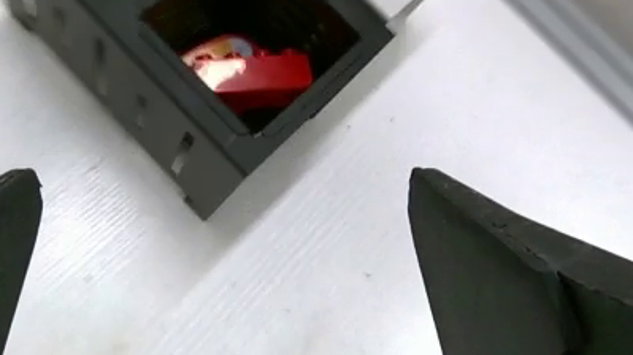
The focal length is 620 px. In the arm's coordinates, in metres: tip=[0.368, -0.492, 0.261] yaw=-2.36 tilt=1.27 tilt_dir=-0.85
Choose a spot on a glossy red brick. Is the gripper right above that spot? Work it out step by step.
Glossy red brick: at (248, 72)
Spot straight below the gripper: (154, 286)
Offset right in the picture ≈ 0.041 m
Offset up in the picture ≈ 0.106 m
Picture right, in the arm's axes = (cos(yaw), sin(yaw)) = (cos(-2.36), sin(-2.36)) = (-0.710, -0.704)
Picture up, in the arm's axes = (-sin(yaw), cos(yaw)) = (0.704, -0.710)
Move = offset right · picture right + offset up · picture up = 0.041 · (-0.710, -0.704) + 0.106 · (0.704, -0.710) = (0.046, -0.104) m
New position = tip + move = (0.368, -0.492) + (0.046, -0.104) = (0.414, -0.596) m
Length of the move = √(0.046² + (-0.104)²) = 0.114 m
Lined up (within 0.02 m)? 0.114 ≥ 0.02, so no
